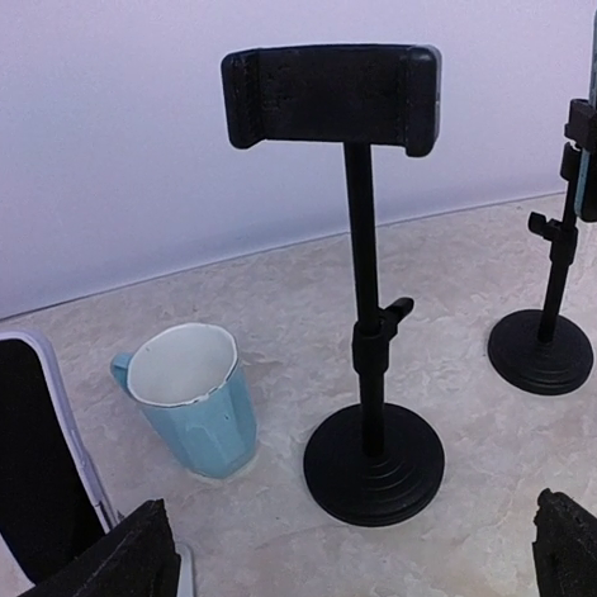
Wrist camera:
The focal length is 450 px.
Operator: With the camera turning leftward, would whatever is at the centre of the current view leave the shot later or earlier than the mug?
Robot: earlier
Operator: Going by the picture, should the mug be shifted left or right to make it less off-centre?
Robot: right
